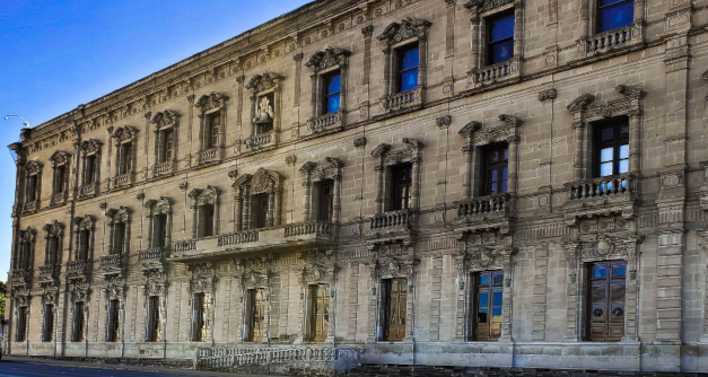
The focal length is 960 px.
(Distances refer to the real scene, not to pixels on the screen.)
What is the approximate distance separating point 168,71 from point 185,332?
513 inches

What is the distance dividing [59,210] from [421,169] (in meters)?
33.2

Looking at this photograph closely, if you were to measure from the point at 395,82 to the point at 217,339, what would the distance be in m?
14.9

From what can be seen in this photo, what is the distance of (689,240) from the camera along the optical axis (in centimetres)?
2439

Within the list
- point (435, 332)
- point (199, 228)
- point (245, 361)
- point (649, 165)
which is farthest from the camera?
point (199, 228)

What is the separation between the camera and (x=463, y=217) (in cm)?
3064

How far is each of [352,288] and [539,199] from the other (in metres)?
9.50

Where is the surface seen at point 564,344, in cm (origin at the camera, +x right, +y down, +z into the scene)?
(593, 442, 2720)

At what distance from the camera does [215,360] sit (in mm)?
39870

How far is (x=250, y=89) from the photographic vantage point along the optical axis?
4261 centimetres

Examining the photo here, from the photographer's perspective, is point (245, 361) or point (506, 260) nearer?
point (506, 260)

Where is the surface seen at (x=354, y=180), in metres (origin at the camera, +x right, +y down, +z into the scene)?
(0.00, -0.32, 36.32)

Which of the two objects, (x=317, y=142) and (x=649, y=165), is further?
(x=317, y=142)

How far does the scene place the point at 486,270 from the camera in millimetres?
30397

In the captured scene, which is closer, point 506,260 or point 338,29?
point 506,260

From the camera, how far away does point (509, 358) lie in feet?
94.9

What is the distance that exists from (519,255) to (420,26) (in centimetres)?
945

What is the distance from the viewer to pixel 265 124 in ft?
136

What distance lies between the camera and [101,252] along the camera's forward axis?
53.9 m

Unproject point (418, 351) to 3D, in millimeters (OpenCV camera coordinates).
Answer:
(2159, 5470, 32392)

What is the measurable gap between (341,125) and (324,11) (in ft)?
16.2

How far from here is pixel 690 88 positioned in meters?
24.9

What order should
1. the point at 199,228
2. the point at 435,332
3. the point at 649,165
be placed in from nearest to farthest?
1. the point at 649,165
2. the point at 435,332
3. the point at 199,228
